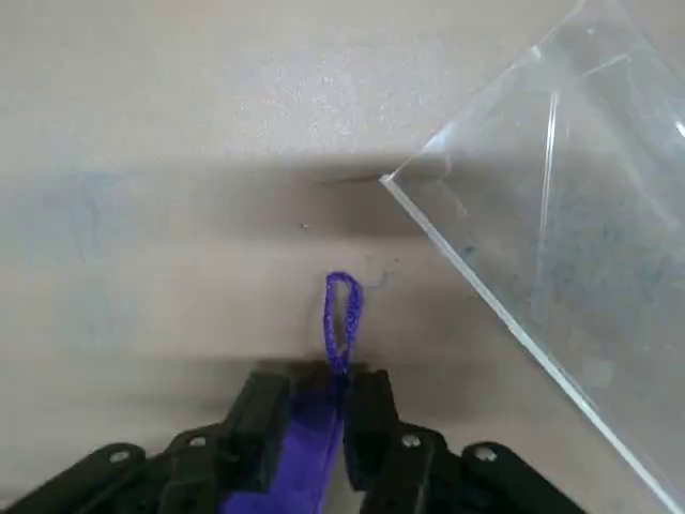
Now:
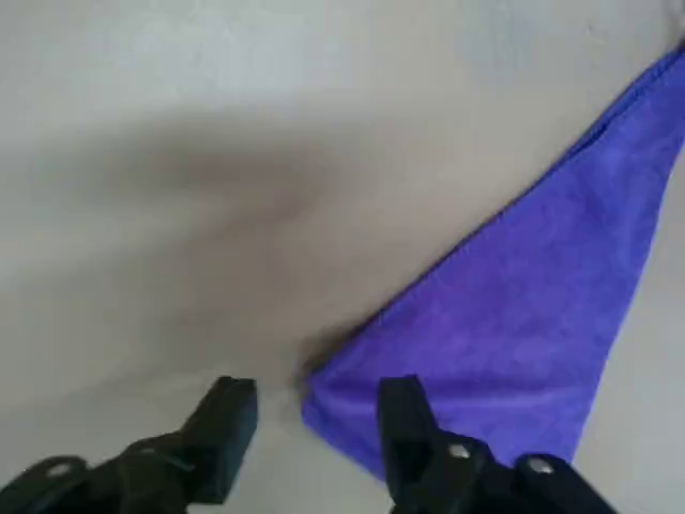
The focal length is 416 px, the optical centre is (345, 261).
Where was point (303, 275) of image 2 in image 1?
out of view
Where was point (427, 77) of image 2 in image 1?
[21, 350]
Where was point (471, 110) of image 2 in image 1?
[70, 388]
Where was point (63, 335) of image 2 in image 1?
out of view
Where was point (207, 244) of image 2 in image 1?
out of view
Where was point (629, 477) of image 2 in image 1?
out of view
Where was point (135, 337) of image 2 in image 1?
out of view
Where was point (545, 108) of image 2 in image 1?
[155, 406]
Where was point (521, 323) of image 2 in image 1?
out of view
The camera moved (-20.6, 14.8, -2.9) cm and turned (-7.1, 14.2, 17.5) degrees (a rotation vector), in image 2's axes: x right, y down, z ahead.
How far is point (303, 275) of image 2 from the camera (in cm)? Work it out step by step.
Same point in image 1: out of view, so can't triangulate
Depth ~ 19.5 cm
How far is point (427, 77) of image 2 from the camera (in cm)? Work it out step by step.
Same point in image 1: (21, 350)
Lens distortion: small
With the camera's turn undone = (21, 350) rotated by (7.1, -14.2, -17.5) degrees = (-119, 444)
Shift in x = -119 - 427 = -546 px
Pixels from centre = -119 - 345 = -464 px
Depth = (focal length * move right - pixels from centre * move ahead) / shift = (416 * (-20.6) - (-464) * (-2.9)) / (-546) = (-8569.6 - 1345.6) / (-546) = -9915.2 / (-546) = 18.2 cm
